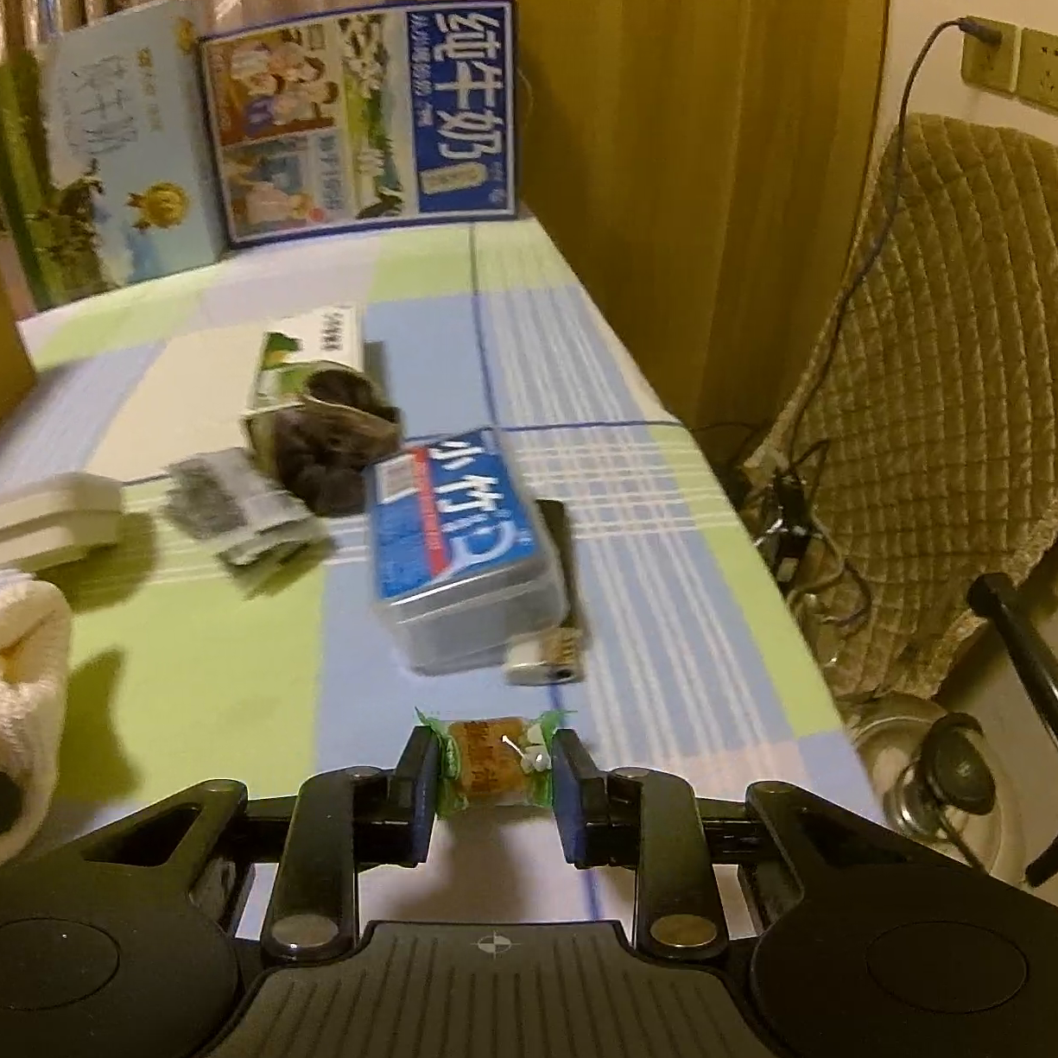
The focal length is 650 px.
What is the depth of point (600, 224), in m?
0.645
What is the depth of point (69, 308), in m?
0.483
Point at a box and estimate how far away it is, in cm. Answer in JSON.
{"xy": [376, 115], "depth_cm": 45.1}
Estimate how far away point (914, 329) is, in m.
0.542
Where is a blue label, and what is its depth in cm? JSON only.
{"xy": [449, 516], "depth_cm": 20.4}
